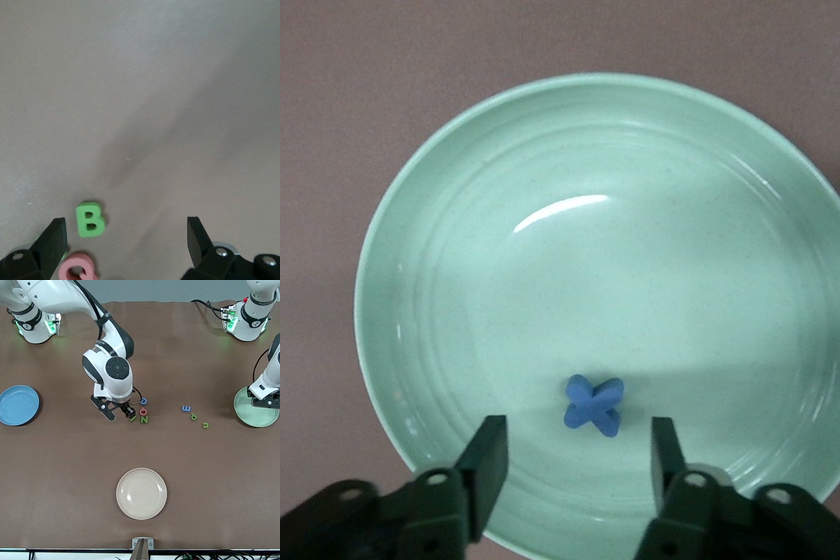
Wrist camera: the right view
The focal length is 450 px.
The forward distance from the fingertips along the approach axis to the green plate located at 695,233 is 0.6 in.
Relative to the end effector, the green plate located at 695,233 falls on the right.
